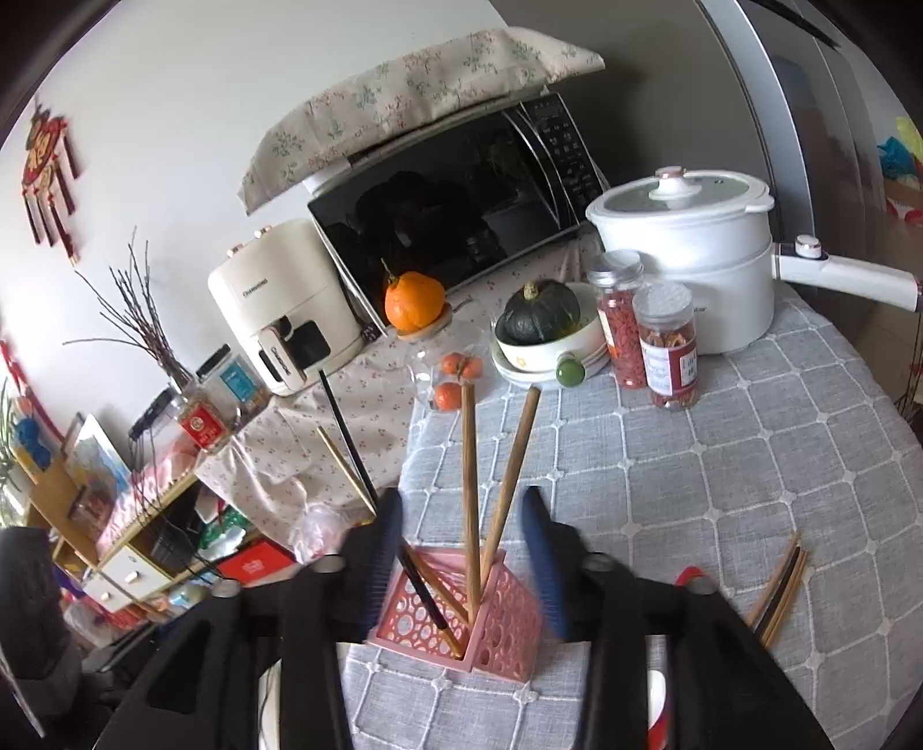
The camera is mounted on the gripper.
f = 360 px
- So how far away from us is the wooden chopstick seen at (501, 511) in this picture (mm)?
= 151
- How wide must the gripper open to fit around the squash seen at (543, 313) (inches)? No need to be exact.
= 4
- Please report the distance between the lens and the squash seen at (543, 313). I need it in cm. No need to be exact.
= 40
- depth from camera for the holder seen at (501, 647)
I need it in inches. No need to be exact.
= 7
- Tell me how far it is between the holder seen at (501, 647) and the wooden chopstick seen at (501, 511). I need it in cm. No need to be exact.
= 10
